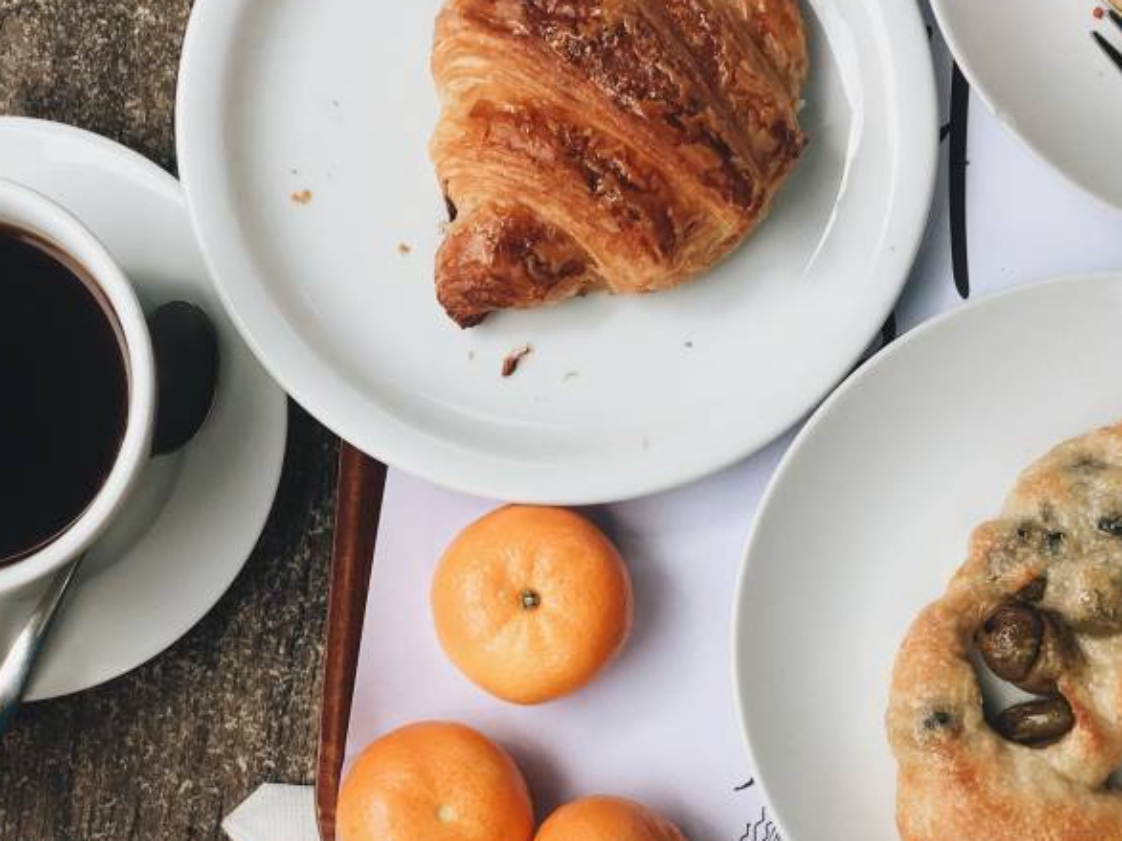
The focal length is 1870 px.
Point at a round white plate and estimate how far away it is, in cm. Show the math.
Position in the image: (167, 499)
Endpoints: (29, 698), (112, 140)
Apparent size = sqrt((112 - 29)**2 + (698 - 140)**2) = 564 px
Real size ~ 15.3 cm
Distance from the camera = focal length * real size / apparent size = 1870 * 15.3 / 564 = 50.7 cm
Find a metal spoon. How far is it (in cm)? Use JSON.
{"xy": [169, 435], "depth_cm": 49.1}
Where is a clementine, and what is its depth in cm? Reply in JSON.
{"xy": [433, 818], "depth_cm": 47.3}
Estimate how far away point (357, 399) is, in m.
0.490
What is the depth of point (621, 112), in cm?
46.1
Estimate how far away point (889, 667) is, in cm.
48.7
